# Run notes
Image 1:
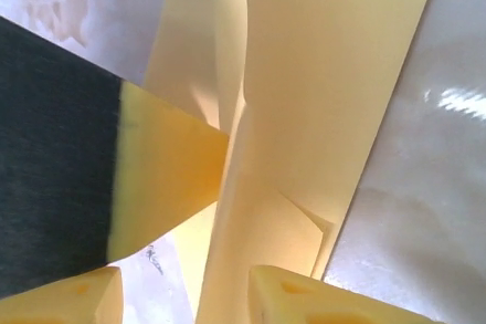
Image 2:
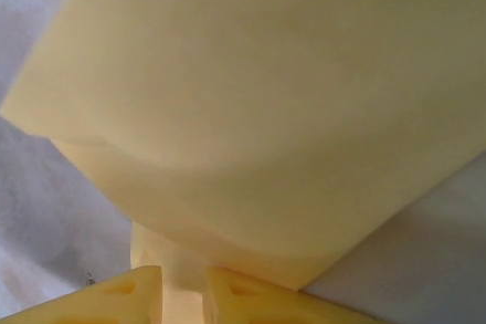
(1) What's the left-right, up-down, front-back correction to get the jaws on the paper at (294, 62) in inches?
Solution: 1 in right, 2 in up and 0 in back from the fingertips.
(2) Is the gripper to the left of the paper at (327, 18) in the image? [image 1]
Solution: Yes.
